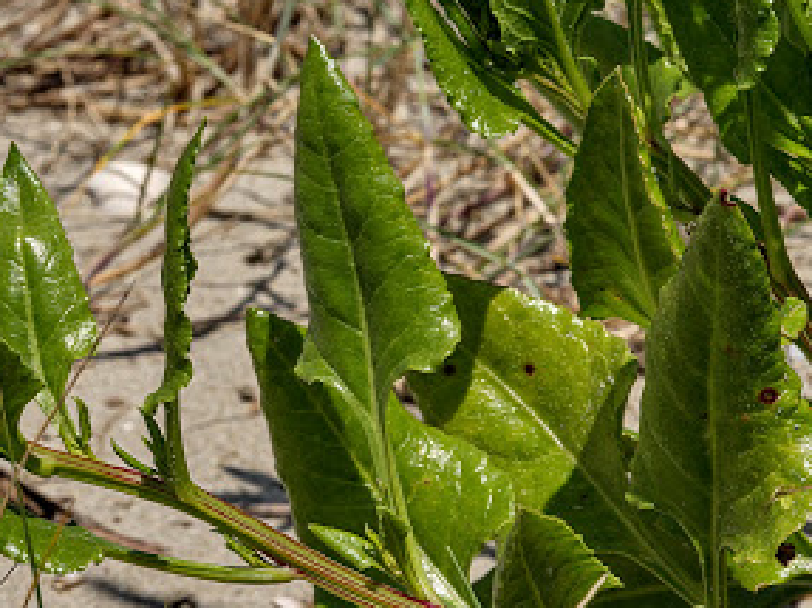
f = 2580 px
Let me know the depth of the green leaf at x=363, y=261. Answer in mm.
approx. 507mm
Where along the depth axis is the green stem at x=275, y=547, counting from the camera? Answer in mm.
approx. 490mm
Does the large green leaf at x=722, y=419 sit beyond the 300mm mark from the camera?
yes
